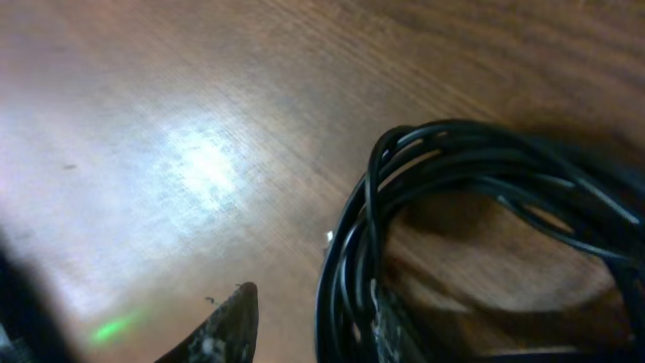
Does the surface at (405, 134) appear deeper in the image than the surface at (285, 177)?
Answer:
No
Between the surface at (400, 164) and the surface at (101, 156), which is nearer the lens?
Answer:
The surface at (400, 164)
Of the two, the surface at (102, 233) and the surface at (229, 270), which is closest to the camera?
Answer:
The surface at (229, 270)
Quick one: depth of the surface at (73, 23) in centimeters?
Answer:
21.8 cm
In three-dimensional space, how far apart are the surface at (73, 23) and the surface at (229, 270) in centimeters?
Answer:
20.0 cm
